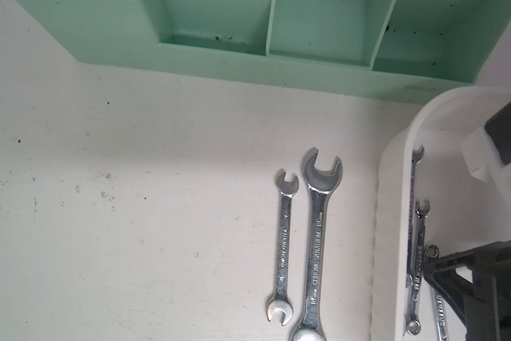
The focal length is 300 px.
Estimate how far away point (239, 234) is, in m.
0.262
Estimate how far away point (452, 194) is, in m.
0.270
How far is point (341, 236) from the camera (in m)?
0.266
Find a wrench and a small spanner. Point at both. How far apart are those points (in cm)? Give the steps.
Wrench: at (286, 187), depth ≈ 26.3 cm
Small spanner: at (411, 318), depth ≈ 26.5 cm
Difference in the image plane ≈ 15.5 cm
Depth difference = 26.5 - 26.3 = 0.2 cm
Distance = √(difference in the image plane² + depth difference²) = √(15.5² + 0.2²) = 15.5 cm
